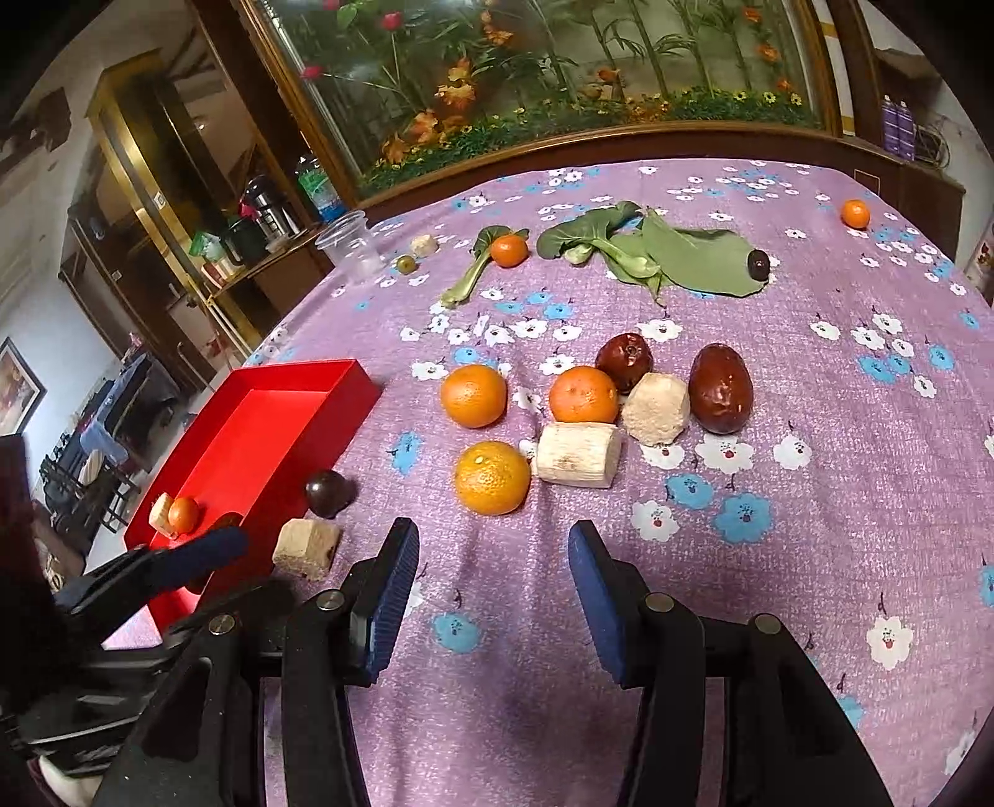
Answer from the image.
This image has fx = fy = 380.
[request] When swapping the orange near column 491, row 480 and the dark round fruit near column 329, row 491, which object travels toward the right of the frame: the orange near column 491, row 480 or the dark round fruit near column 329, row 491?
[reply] the dark round fruit
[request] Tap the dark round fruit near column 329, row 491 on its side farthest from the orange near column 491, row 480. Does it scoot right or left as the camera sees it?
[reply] right
